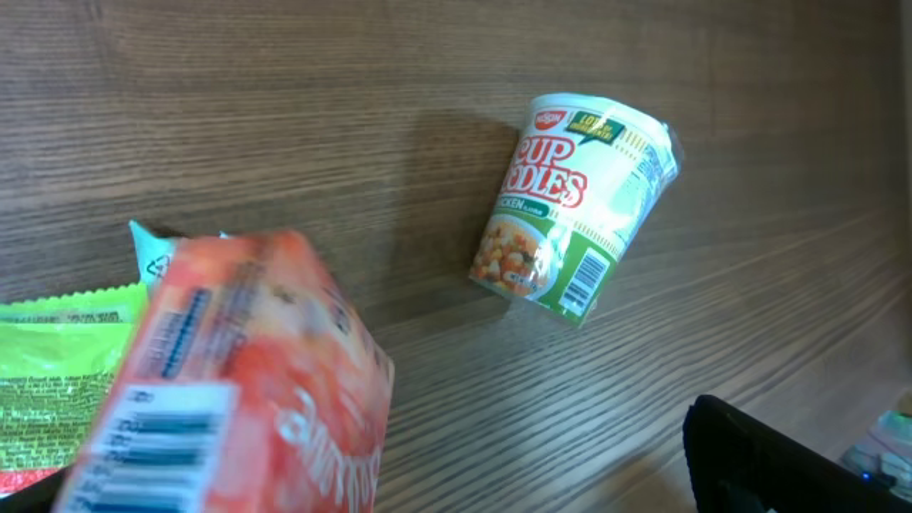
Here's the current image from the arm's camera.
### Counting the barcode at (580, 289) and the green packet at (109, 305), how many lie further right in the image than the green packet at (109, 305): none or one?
One

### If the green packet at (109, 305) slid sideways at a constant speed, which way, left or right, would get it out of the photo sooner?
Left

